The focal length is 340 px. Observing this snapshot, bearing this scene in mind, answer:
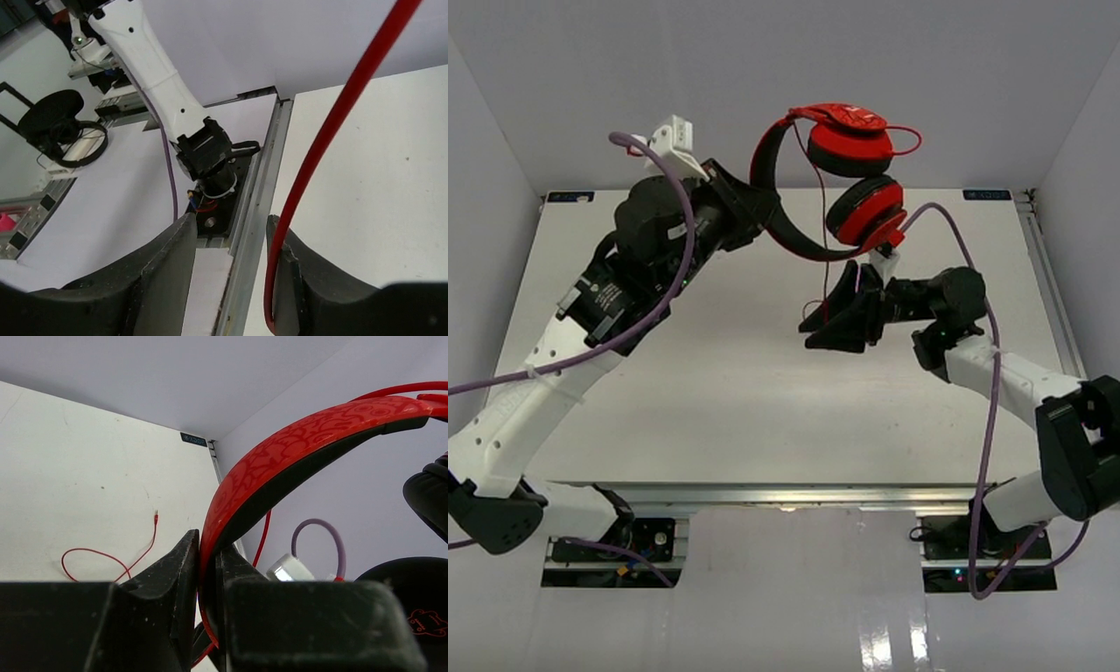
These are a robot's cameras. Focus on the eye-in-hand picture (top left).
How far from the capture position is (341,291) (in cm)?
6.8

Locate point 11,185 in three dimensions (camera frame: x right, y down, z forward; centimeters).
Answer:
(-139.0, 12.0, 231.7)

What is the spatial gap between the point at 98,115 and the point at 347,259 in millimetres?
927

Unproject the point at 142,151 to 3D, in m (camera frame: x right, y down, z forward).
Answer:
(-0.200, -0.041, 0.859)

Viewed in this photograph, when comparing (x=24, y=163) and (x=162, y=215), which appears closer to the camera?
(x=162, y=215)

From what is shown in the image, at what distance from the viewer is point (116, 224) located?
0.68m

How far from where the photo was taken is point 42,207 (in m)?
0.82

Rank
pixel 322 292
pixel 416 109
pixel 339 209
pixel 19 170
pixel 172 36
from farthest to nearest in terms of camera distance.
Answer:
1. pixel 19 170
2. pixel 172 36
3. pixel 416 109
4. pixel 339 209
5. pixel 322 292

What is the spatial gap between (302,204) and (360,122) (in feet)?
0.68

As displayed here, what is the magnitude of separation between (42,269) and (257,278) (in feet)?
1.48

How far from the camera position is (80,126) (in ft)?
3.28

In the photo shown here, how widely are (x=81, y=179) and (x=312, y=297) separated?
890 millimetres

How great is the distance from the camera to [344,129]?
0.61 metres

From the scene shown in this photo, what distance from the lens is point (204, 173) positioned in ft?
1.77

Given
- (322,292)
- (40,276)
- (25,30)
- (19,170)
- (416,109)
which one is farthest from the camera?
(25,30)

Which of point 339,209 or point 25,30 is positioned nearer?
point 339,209

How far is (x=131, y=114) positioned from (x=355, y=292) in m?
1.05

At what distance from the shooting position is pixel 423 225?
415 millimetres

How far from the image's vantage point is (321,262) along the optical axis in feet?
0.30

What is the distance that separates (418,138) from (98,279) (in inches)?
22.14

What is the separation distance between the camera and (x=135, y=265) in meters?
0.09

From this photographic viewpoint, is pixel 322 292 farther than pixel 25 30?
No

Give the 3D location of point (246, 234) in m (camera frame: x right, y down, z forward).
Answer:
(0.035, 0.103, 0.529)
